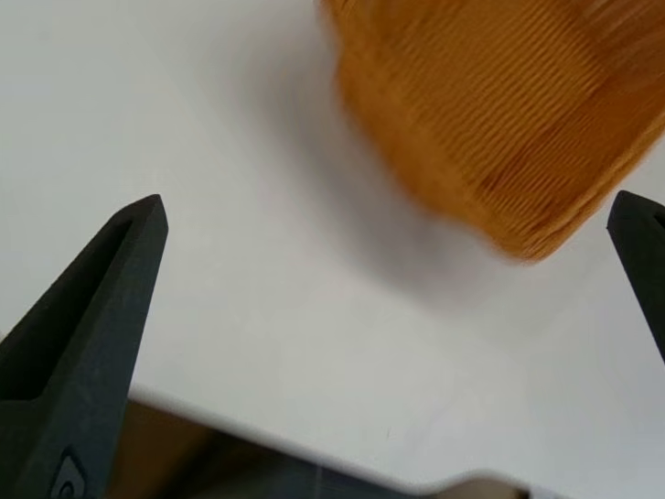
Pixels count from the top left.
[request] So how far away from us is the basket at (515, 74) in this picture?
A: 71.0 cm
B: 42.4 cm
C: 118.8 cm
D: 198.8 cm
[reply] B
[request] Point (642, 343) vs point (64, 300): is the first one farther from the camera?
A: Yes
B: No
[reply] A
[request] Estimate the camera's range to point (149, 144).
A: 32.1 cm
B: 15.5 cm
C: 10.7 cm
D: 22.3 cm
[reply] A
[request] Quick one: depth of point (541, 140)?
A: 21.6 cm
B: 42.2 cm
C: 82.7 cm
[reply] B
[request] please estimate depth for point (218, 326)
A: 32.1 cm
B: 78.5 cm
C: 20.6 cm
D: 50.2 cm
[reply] A
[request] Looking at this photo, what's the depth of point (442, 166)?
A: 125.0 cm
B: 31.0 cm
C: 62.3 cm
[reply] B
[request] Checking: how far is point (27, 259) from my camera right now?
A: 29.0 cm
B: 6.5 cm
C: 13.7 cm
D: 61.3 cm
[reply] A
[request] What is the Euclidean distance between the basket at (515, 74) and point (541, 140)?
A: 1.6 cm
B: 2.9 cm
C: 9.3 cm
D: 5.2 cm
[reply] D
